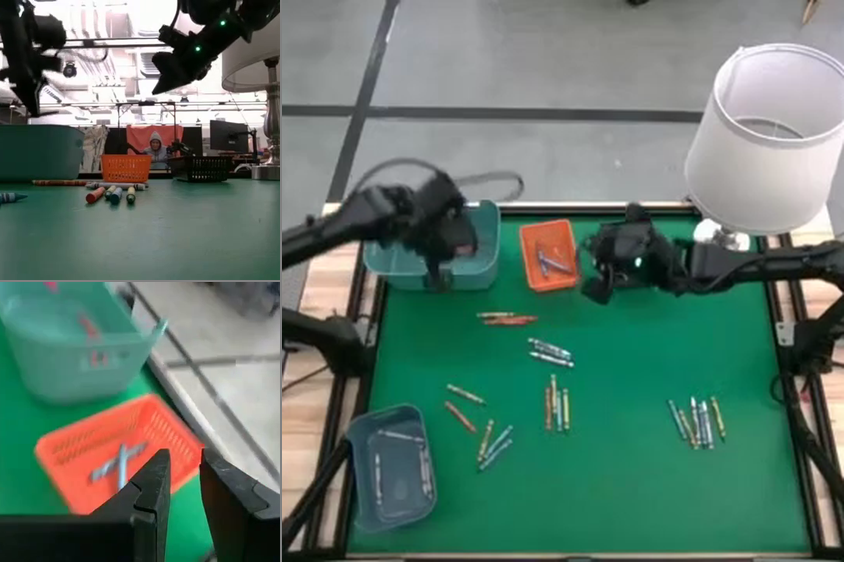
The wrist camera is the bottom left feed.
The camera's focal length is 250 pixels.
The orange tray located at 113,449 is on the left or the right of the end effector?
left
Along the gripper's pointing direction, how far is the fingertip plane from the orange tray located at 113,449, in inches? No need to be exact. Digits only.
7
